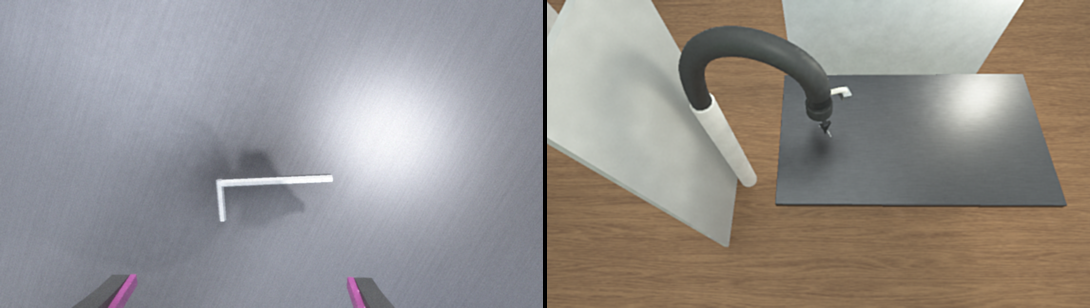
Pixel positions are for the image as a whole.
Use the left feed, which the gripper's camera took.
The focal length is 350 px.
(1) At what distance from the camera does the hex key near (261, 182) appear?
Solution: Roughly 16.8 cm from the viewpoint.
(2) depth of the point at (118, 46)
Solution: It's roughly 15.6 cm from the lens.
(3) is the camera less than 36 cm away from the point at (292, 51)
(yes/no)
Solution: yes
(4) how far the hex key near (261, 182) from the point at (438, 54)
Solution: Around 10.0 cm.
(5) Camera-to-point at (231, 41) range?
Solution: Depth: 15.6 cm.
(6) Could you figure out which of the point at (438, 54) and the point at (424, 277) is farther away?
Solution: The point at (424, 277) lies farther out.
